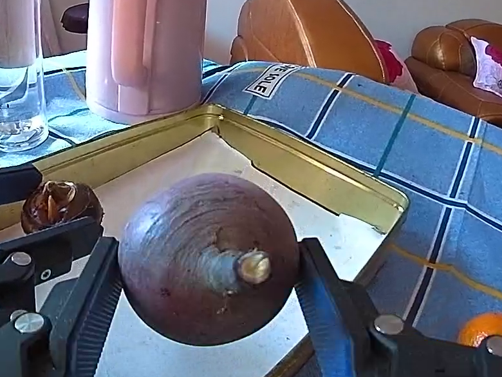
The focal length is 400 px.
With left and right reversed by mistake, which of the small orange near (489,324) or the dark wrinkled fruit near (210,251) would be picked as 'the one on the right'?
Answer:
the dark wrinkled fruit
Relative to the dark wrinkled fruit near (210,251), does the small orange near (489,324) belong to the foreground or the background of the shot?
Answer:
the background
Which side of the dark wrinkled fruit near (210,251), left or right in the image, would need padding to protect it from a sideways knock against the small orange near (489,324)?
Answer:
right
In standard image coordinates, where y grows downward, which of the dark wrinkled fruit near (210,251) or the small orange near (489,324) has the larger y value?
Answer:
the small orange
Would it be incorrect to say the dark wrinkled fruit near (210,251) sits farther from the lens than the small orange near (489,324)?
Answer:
yes
